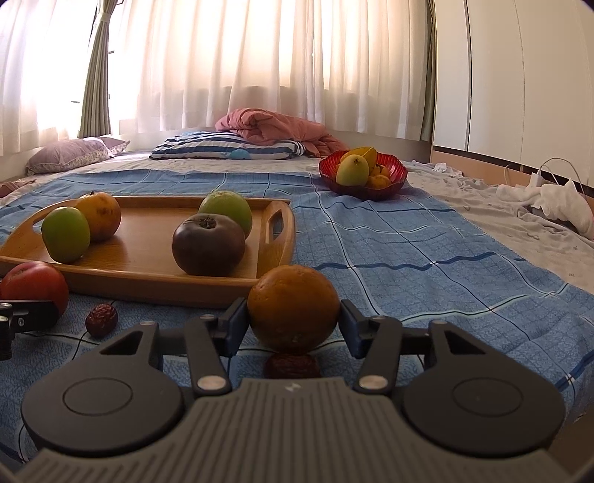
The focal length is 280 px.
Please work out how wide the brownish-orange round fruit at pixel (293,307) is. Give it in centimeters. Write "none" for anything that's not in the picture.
4.2 centimeters
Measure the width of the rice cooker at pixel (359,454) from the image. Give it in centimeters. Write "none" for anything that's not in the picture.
none
